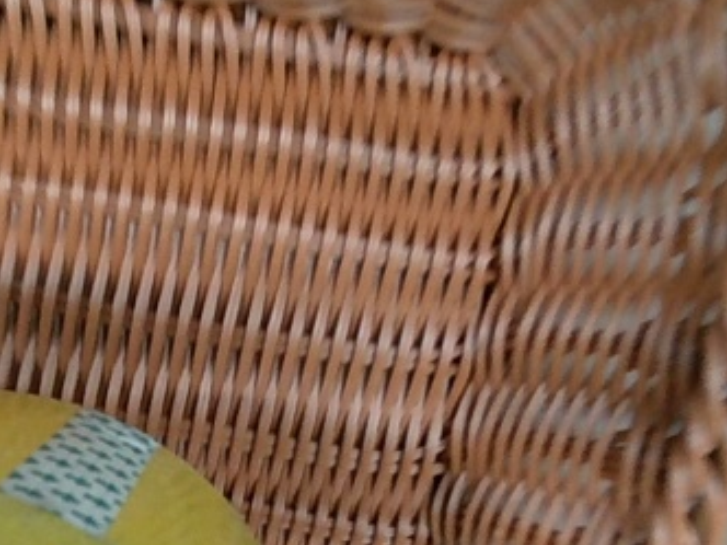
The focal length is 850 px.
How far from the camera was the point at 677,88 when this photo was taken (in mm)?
166

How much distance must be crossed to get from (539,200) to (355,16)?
58mm

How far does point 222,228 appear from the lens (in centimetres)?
19.8

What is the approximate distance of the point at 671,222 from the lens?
6.51 inches

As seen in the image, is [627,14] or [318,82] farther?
[318,82]

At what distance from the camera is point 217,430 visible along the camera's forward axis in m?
0.200

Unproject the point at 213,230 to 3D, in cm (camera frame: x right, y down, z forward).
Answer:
(-3.5, -0.9, 19.8)

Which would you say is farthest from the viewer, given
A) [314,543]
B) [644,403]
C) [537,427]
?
[314,543]

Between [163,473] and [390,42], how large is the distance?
11.6 cm

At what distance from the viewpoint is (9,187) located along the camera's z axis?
19.0 centimetres

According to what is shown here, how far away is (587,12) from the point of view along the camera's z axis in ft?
0.584

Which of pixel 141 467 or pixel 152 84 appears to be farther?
pixel 152 84

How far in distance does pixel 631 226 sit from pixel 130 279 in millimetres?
110

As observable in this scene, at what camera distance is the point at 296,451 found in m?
0.204

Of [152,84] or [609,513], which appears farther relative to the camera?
[152,84]

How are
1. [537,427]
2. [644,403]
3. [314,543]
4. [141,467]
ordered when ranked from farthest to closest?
[314,543] → [537,427] → [644,403] → [141,467]

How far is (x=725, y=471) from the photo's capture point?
14.9 cm

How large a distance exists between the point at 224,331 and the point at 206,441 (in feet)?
0.090

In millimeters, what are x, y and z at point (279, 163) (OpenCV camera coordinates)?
(-20, -25, 199)

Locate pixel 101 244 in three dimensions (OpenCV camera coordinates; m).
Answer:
(-0.061, -0.007, 0.195)

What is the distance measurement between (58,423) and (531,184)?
123 mm

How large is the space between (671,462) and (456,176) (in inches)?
3.32

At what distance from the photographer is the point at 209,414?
0.659ft
